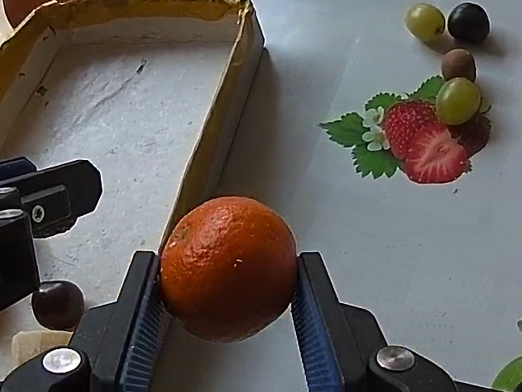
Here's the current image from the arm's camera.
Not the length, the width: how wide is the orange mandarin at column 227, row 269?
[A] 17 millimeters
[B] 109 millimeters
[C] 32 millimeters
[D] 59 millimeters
[C] 32 millimeters
